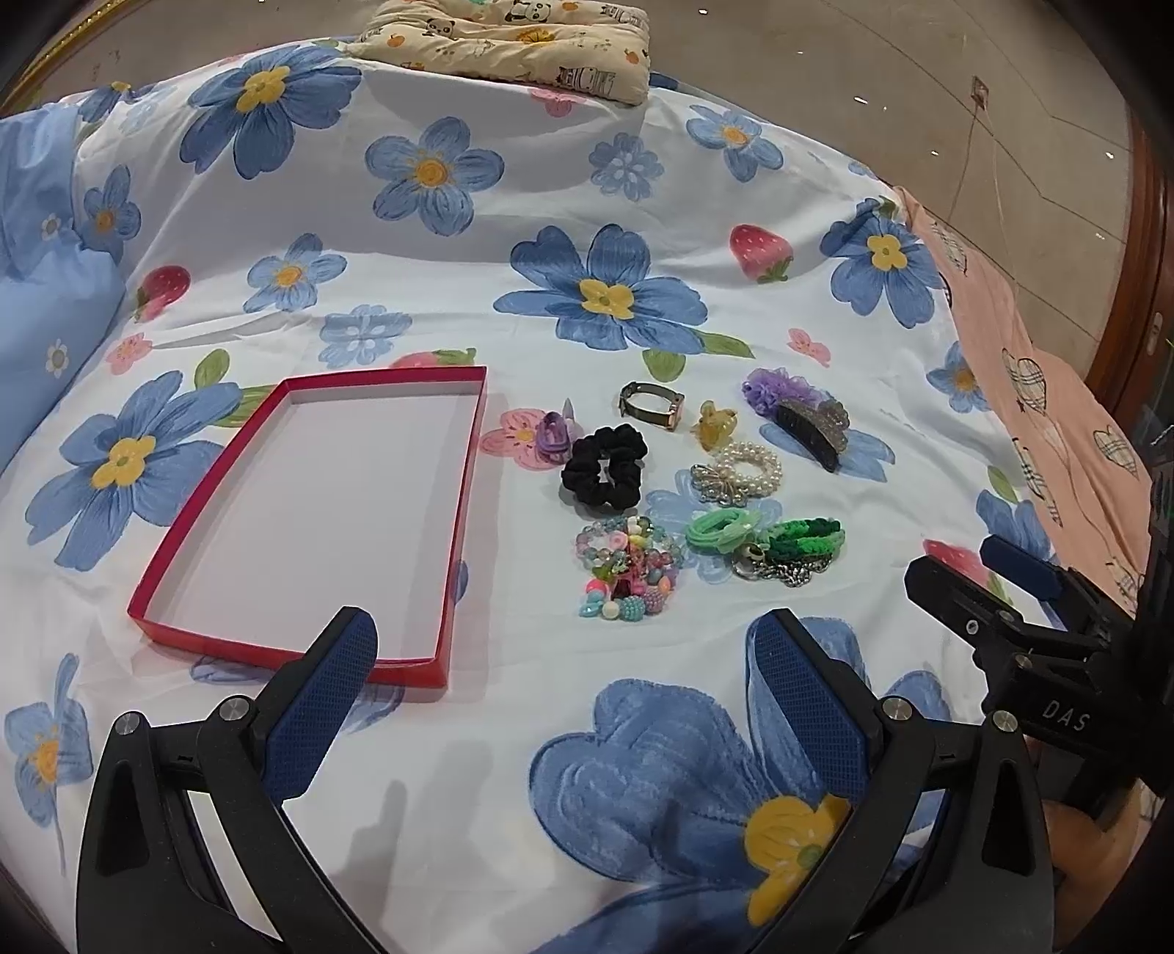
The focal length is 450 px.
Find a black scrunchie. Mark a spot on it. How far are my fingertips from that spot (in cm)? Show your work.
Where the fingertips would meet: pixel (565, 601), depth ≈ 13.1 cm
Black scrunchie: pixel (621, 445), depth ≈ 33.5 cm
Forward = object depth - fingertip depth = 33.5 - 13.1 = 20.4 cm
Right of the fingertips ≈ 4.2 cm
Down from the fingertips ≈ -6.2 cm
Distance = √(forward² + right² + down²) = √(20.4² + 4.2² + (-6.2)²) = 21.7 cm
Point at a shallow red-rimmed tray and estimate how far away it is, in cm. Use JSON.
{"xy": [336, 498], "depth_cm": 29.6}
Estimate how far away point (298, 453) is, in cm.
32.9
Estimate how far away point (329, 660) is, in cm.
8.2
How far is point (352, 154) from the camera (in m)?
0.414
